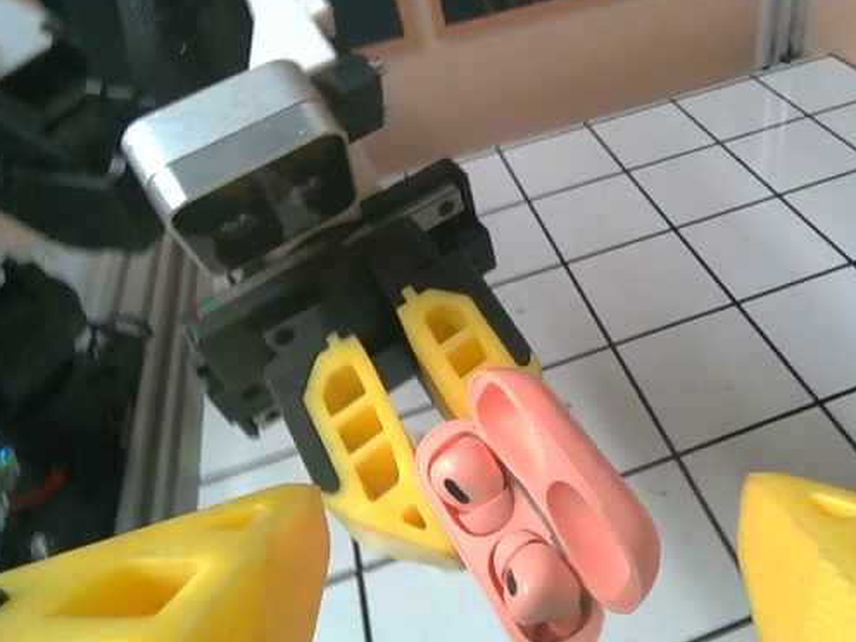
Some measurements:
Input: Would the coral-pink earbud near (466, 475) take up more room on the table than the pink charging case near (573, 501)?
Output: no
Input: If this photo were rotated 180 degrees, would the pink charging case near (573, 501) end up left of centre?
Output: yes
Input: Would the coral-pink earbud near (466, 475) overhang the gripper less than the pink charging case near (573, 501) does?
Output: yes
